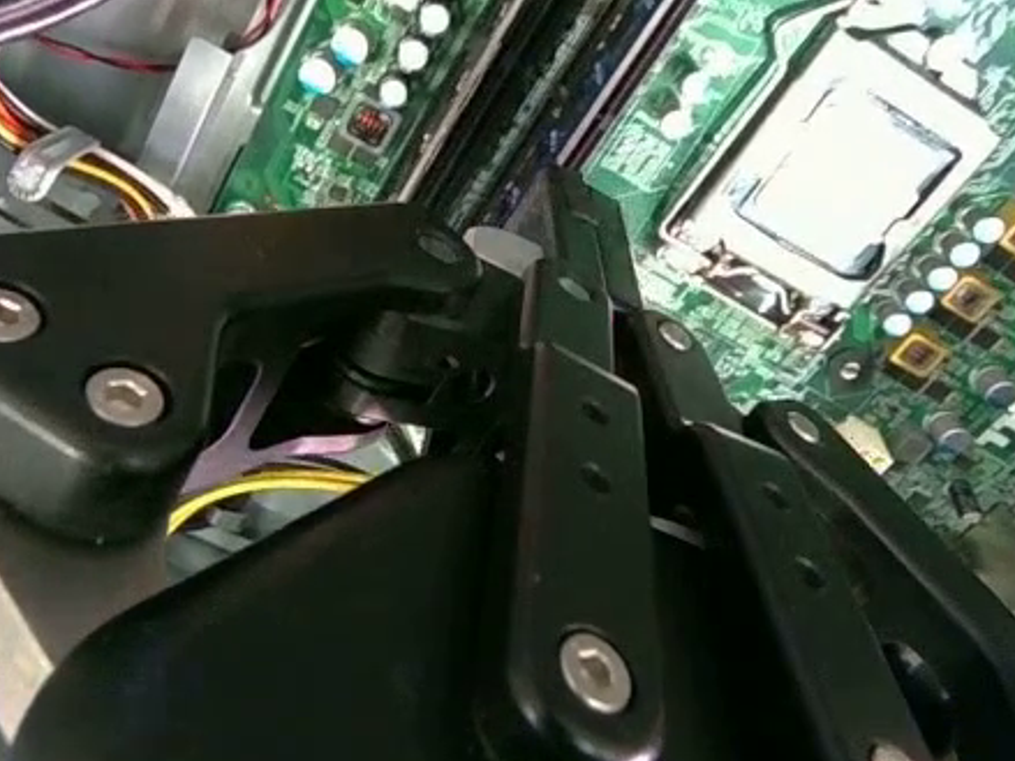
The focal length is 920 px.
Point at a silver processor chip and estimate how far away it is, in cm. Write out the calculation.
Location: (856, 151)
Opposite edges: (722, 292), (923, 72)
Span in the image = √((923 − 722)² + (292 − 72)²) = 298 px
Physical span ≈ 6.5 cm
Distance from the camera = focal length × physical span ÷ span in the image = 920 × 6.5 ÷ 298 = 20.1 cm
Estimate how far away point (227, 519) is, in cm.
27.6
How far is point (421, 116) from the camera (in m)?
0.20
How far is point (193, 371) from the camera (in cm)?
8.0
